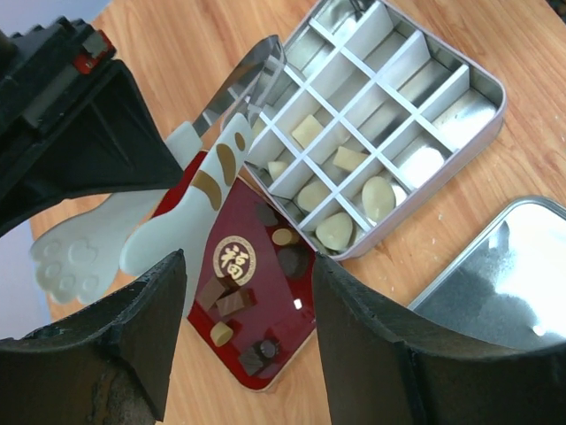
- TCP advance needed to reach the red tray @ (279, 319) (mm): 85
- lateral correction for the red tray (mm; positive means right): 30
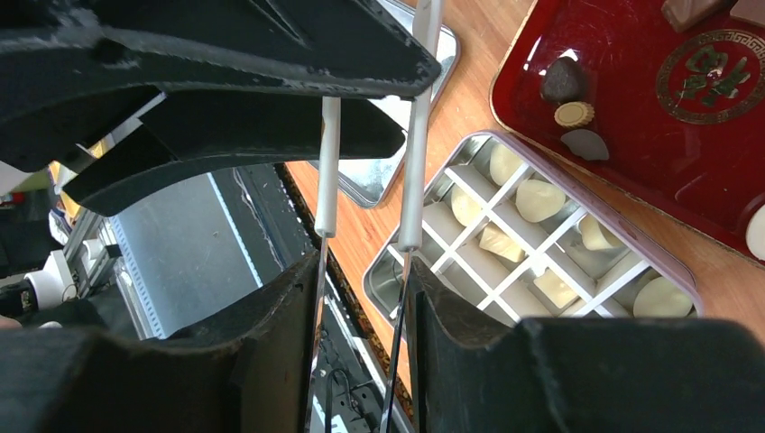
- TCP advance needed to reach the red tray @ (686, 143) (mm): 112
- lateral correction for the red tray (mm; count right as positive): 204
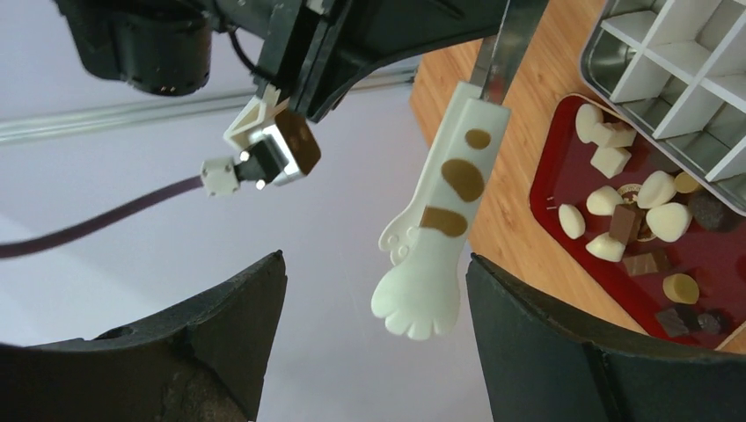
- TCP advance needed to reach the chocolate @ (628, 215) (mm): 138
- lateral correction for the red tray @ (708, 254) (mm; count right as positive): 265
